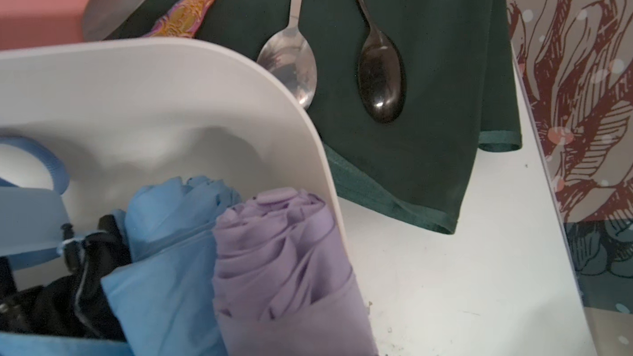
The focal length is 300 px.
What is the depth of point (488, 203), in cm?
23.7
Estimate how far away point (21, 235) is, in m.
0.11
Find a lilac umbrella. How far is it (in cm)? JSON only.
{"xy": [291, 316], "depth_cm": 8.5}
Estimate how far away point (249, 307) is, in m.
0.09
